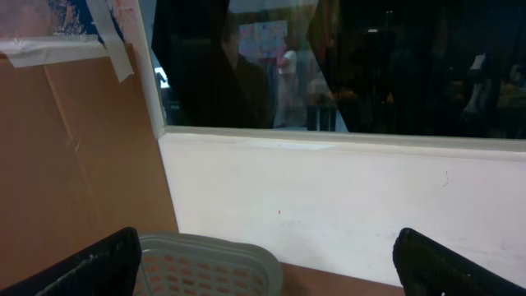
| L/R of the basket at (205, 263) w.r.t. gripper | Left |
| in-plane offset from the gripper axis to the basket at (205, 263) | Left: 10 centimeters and down: 30 centimeters |
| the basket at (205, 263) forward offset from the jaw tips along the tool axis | 25 centimeters |
